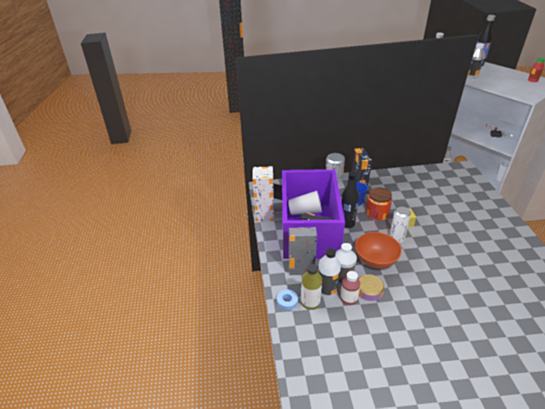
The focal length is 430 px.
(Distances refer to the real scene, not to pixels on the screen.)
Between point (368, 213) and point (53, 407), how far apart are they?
169.7 cm

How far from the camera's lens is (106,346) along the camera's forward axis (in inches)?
85.74

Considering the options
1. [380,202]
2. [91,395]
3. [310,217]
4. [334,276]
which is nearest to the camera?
[334,276]

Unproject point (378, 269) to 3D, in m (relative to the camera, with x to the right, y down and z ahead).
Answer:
(0.357, 0.218, 1.473)

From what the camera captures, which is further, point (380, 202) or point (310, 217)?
point (380, 202)

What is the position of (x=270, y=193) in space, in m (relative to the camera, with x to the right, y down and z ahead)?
(-0.008, -0.041, 1.579)

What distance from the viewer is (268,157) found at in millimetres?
2059

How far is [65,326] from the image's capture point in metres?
2.274

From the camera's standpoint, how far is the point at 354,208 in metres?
1.571

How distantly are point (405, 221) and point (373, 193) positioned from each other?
184mm

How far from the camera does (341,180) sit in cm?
185.5

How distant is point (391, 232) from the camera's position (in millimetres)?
1554

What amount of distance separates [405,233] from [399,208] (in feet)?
0.312

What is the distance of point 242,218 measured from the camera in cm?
294.0

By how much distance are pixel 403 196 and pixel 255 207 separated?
61.1cm

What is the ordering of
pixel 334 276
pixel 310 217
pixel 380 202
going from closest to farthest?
pixel 334 276, pixel 310 217, pixel 380 202

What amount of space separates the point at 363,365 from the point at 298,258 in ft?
1.229

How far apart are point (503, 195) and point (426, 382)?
55.63 inches

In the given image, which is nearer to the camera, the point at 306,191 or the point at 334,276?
the point at 334,276

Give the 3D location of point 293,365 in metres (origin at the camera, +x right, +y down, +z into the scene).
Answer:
(0.058, 0.451, 1.202)

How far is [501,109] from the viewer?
2.279 m

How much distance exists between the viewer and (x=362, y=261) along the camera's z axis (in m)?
1.455
